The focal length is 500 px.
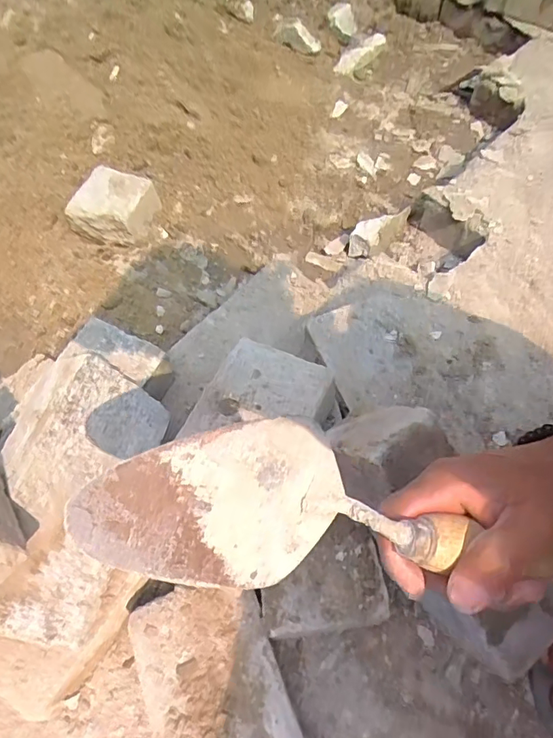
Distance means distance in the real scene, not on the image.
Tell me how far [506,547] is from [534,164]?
0.719 meters

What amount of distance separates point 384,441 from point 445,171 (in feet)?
2.103

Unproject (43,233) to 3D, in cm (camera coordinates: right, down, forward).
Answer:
(-35.8, -20.9, 76.5)

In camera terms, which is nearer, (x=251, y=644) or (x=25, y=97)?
(x=251, y=644)

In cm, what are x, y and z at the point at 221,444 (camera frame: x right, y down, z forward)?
(-2.5, 3.4, 22.3)

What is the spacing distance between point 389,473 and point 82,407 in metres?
0.247

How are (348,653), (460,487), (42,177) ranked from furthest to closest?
1. (42,177)
2. (348,653)
3. (460,487)

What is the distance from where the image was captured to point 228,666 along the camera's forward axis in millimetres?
394

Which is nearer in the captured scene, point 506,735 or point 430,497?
point 430,497

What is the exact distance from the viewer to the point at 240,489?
235mm

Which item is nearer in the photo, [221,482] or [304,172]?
[221,482]

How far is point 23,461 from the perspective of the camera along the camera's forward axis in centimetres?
36.7

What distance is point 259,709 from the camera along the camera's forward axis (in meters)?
0.380

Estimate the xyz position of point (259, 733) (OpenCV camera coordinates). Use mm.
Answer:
(-12, 272, 371)

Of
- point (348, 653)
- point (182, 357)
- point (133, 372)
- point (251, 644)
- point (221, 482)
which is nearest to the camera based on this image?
point (221, 482)

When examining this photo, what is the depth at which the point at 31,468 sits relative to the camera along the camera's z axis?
0.366 metres

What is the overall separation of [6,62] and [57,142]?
24.1 cm

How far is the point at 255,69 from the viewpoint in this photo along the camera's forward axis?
0.921 m

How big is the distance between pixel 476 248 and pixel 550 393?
0.223 m

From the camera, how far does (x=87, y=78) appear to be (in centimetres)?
92.0

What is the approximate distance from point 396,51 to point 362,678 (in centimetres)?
111.6

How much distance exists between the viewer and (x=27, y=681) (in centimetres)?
39.4

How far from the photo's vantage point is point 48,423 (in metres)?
0.384
